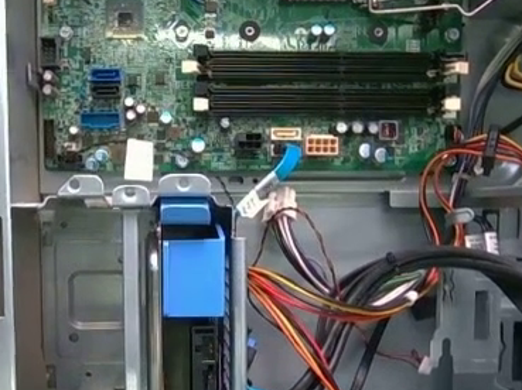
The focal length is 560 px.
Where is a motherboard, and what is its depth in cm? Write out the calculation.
Location: (211, 36)
Endpoints: (41, 38), (461, 38)
Span in pixels = 461 - 41 = 420 px
Physical span ~ 24.1 cm
Depth = focal length * physical span / span in pixels = 560 * 24.1 / 420 = 32.1 cm
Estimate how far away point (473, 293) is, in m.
0.291
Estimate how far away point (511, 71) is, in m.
0.303
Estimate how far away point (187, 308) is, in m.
0.189
